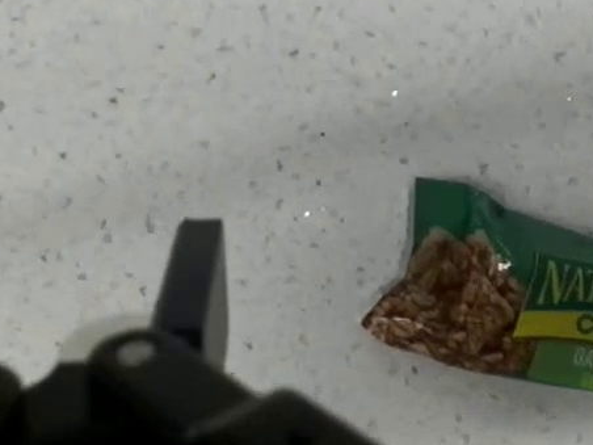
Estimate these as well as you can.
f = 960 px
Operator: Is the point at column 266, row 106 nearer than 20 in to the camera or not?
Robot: Yep
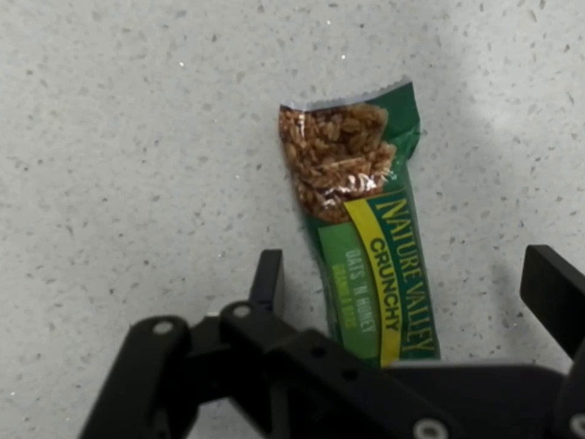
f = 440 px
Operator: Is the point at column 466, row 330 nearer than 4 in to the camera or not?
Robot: Nope
